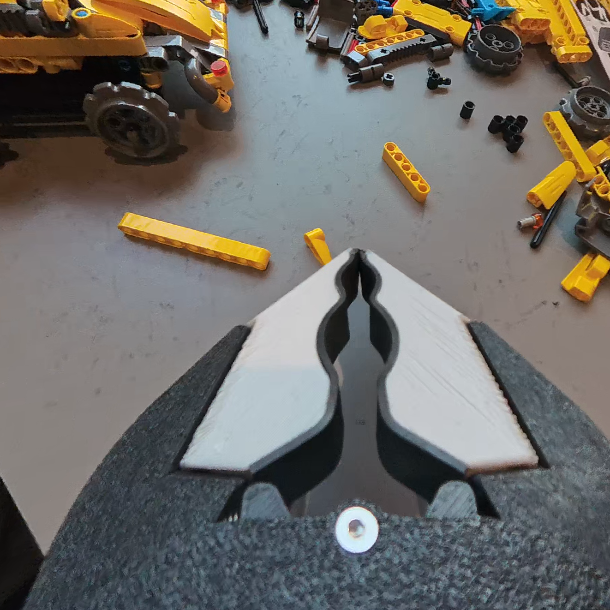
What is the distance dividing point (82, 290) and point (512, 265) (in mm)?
207

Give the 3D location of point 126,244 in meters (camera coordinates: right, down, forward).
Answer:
(-0.082, -0.030, 0.191)

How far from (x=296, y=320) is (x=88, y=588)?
0.062 metres

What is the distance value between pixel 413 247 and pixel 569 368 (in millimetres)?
95

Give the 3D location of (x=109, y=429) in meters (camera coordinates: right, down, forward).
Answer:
(-0.073, 0.048, 0.159)

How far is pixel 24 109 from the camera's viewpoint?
20.1 centimetres

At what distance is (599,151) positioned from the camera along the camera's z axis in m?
0.201

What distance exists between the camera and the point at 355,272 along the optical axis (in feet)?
0.408

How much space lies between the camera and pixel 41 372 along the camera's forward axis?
0.555 ft

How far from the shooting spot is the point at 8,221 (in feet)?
0.647

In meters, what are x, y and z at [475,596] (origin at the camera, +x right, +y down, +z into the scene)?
(0.021, 0.036, 0.044)

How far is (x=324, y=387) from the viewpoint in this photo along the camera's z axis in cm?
7.9

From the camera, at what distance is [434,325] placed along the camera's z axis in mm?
92

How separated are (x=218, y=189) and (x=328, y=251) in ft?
0.226

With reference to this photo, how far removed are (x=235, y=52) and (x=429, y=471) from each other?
0.272m

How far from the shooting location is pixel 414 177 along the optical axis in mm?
198

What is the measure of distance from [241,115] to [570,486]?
0.233 m

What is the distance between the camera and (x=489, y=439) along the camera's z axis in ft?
0.212
